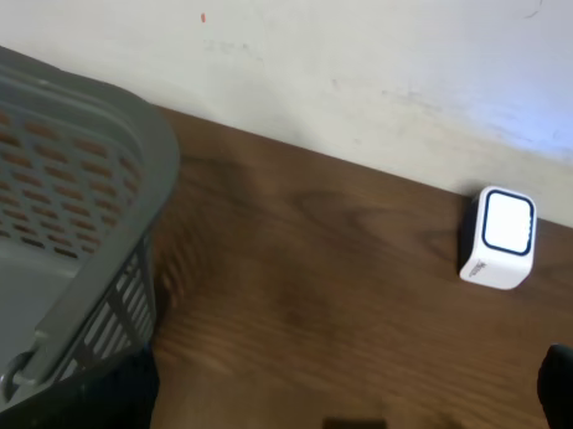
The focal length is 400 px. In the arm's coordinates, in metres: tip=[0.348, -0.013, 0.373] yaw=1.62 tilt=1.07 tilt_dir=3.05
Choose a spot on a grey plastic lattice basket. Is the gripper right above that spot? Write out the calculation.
Grey plastic lattice basket: at (62, 154)
Spot straight below the gripper: below the picture
Offset right in the picture ≈ -0.188 m
Offset up in the picture ≈ 0.203 m
Picture right, in the arm's axes = (cos(yaw), sin(yaw)) = (cos(1.62), sin(1.62)) = (-0.049, 0.999)
Picture up, in the arm's axes = (-sin(yaw), cos(yaw)) = (-0.999, -0.049)
Move = offset right × picture right + offset up × picture up = -0.188 × (-0.049, 0.999) + 0.203 × (-0.999, -0.049) = (-0.194, -0.198) m
New position = tip + move = (0.348, -0.013) + (-0.194, -0.198) = (0.154, -0.211) m
Length of the move = √((-0.194)² + (-0.198)²) = 0.277 m
Lined up (within 0.02 m)? 0.277 ≥ 0.02, so no
